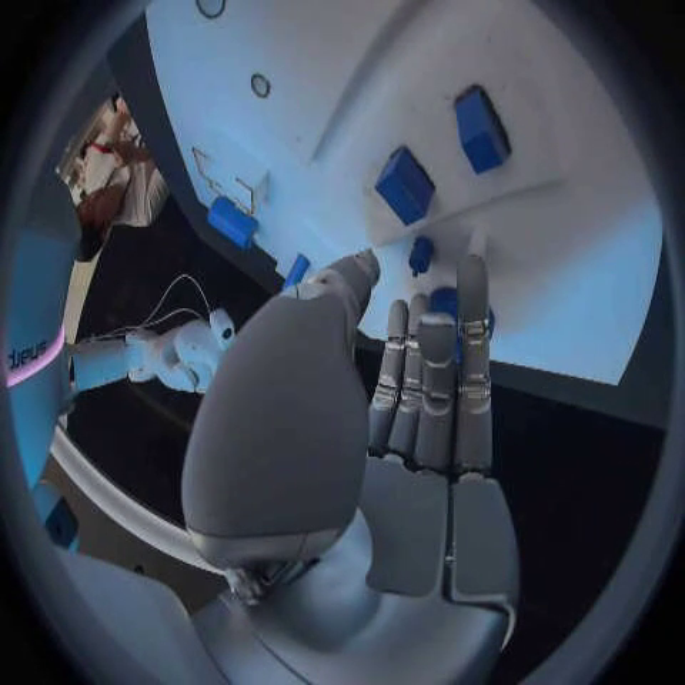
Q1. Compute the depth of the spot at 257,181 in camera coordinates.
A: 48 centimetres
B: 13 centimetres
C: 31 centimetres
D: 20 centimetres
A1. B: 13 centimetres

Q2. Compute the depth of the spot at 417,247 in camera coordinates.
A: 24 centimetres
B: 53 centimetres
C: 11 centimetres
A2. C: 11 centimetres

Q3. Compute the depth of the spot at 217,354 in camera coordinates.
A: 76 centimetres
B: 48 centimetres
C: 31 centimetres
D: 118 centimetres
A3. C: 31 centimetres

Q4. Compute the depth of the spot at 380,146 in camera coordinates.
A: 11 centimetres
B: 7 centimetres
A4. B: 7 centimetres

